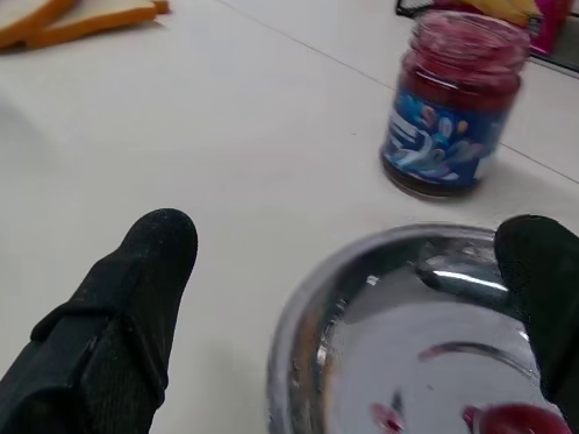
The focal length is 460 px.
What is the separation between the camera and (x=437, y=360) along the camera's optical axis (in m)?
0.17

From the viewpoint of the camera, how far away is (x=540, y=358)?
3.24 inches

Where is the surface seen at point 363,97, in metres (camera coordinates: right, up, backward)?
(0.055, 0.089, -0.335)

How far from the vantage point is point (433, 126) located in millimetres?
217

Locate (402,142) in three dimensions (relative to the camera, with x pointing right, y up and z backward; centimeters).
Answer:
(5.9, 3.9, -23.5)

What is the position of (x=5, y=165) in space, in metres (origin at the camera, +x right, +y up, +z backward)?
(-0.146, 0.026, -0.236)

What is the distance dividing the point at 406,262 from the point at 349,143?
0.12 meters

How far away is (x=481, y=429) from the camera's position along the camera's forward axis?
0.15 m

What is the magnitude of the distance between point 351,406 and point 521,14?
0.42 m

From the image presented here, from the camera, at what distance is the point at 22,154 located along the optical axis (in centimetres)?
24.5

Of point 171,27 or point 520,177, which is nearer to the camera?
point 520,177

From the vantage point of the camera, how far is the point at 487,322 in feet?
0.59

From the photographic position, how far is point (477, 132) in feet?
0.70

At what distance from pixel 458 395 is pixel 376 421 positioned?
3.2 cm

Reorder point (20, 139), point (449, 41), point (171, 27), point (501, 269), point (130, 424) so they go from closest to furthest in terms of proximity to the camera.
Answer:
point (130, 424)
point (501, 269)
point (449, 41)
point (20, 139)
point (171, 27)

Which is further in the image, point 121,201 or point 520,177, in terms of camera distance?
point 520,177

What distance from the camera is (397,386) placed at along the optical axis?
158 mm

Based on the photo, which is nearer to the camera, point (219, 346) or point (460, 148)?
point (219, 346)

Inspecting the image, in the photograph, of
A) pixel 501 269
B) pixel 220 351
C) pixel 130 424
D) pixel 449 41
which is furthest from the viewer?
pixel 449 41

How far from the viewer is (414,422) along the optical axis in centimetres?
14.9

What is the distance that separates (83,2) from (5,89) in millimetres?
128

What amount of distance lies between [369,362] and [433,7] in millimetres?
457

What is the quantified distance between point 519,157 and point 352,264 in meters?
0.17
